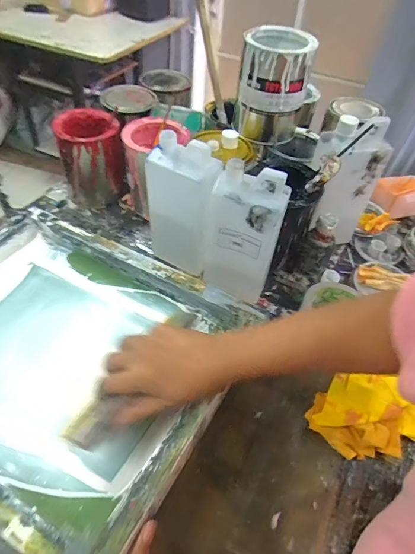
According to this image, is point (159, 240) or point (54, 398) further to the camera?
point (159, 240)

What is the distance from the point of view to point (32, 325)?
534 mm

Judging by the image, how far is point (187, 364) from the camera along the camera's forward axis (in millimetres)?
391

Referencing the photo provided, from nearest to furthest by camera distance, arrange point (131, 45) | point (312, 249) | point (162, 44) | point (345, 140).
point (345, 140) → point (312, 249) → point (131, 45) → point (162, 44)

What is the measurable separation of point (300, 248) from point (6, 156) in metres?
2.204

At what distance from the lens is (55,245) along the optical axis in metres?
0.622

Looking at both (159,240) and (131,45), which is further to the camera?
(131,45)

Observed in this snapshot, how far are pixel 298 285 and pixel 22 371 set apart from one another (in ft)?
1.405

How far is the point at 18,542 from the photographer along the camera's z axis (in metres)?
0.327

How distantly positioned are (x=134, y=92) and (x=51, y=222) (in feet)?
1.011

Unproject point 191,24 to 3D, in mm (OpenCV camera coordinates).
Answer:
(-82, -1262, 1857)

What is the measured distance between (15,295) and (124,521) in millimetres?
371

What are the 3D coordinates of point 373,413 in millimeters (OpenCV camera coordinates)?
(201, 164, 448)

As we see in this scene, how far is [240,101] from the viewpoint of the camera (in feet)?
1.920

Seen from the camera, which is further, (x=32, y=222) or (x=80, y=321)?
(x=32, y=222)

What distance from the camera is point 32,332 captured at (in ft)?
1.729

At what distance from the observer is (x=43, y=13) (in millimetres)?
1627

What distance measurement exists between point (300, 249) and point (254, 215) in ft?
0.514

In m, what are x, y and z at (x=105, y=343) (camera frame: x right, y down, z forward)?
(-0.143, 0.093, 0.520)

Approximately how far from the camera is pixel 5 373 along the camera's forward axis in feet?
1.586

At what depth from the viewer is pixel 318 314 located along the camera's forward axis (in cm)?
39.2

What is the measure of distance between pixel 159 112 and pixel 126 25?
1218mm

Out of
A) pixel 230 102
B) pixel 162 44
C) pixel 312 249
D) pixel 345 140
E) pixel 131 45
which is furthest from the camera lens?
pixel 162 44
